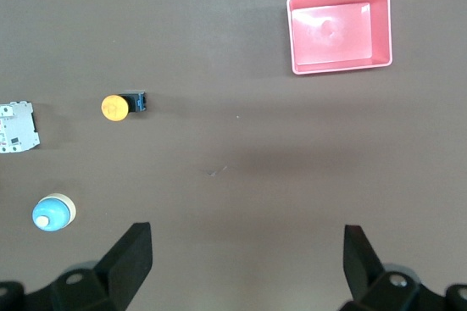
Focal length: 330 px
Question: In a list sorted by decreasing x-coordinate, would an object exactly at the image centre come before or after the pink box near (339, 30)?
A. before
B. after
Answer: B. after

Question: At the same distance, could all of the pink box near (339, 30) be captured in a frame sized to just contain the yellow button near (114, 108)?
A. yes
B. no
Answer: B. no

